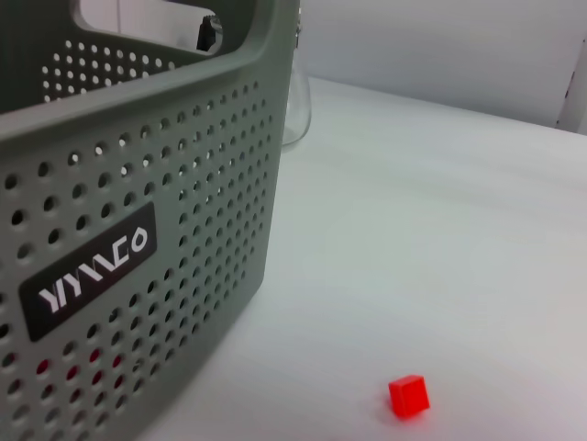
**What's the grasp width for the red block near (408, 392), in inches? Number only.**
0.7

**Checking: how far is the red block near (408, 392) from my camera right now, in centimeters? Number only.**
27.4

